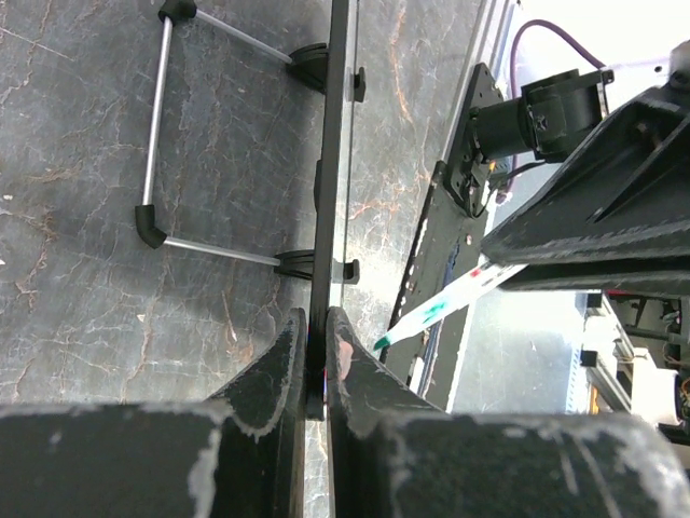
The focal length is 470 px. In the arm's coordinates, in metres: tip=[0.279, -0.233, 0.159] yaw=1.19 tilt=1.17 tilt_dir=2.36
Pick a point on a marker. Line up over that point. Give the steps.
Marker: pixel (435, 311)
Where the gripper would land: (133, 320)
Gap right in the image ≈ 0.049 m
Gap up in the image ≈ 0.002 m
Image right, in the arm's axes = (cos(yaw), sin(yaw)) = (cos(1.19), sin(1.19)) = (0.372, 0.928)
Image up, in the arm's axes = (-sin(yaw), cos(yaw)) = (-0.928, 0.372)
Move = gap right × image right + gap up × image up = 0.049 × (0.372, 0.928) + 0.002 × (-0.928, 0.372) = (0.016, 0.046) m
Goal = tip + move = (0.279, -0.233) + (0.016, 0.046) = (0.295, -0.187) m
Distance to move = √(0.016² + 0.046²) = 0.049 m
Already lined up (within 0.02 m)? 0.049 ≥ 0.02, so no
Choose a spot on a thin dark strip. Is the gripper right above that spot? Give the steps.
Thin dark strip: pixel (333, 162)
Where the gripper would land: (133, 320)
Gap right in the image ≈ -0.003 m
Gap up in the image ≈ 0.048 m
Image right, in the arm's axes = (cos(yaw), sin(yaw)) = (cos(1.19), sin(1.19)) = (0.372, 0.928)
Image up, in the arm's axes = (-sin(yaw), cos(yaw)) = (-0.928, 0.372)
Move = gap right × image right + gap up × image up = -0.003 × (0.372, 0.928) + 0.048 × (-0.928, 0.372) = (-0.046, 0.015) m
Goal = tip + move = (0.279, -0.233) + (-0.046, 0.015) = (0.233, -0.218) m
Distance to move = √((-0.046)² + 0.015²) = 0.048 m
Lined up (within 0.02 m)? 0.048 ≥ 0.02, so no
